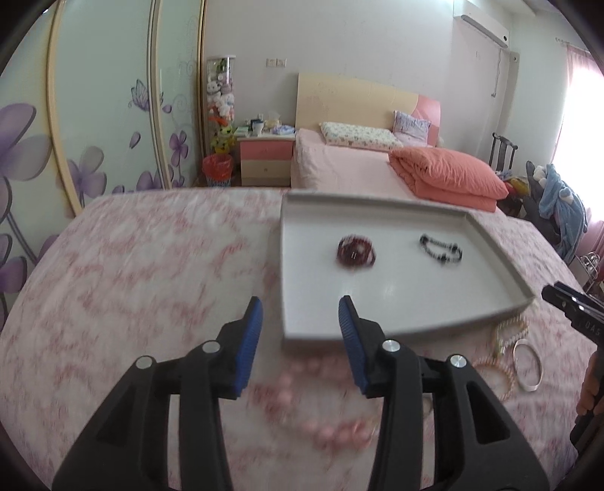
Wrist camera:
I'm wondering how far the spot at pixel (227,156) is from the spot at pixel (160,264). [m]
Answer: About 1.845 m.
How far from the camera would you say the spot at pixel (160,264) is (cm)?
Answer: I'd say 23.5 cm.
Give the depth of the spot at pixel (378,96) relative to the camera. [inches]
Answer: Looks like 68.5 in.
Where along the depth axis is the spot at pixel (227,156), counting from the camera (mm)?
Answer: Around 1832 mm.
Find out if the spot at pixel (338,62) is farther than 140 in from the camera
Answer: No
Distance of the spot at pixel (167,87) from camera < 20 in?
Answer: No
